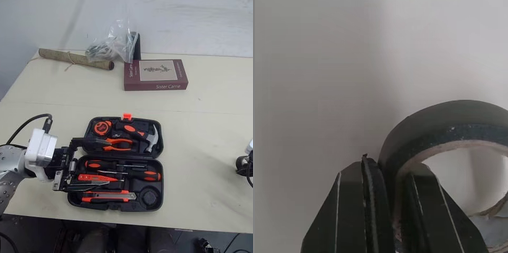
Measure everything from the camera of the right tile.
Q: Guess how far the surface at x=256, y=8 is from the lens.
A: 4.0 in, roughly.
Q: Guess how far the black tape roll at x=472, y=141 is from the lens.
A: 3.0 in, roughly.
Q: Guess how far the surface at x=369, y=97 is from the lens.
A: 4.1 in, roughly.
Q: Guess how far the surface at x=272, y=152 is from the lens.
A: 4.1 in, roughly.
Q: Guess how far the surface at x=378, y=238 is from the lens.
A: 2.4 in, roughly.
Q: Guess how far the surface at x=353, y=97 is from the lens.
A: 4.1 in, roughly.
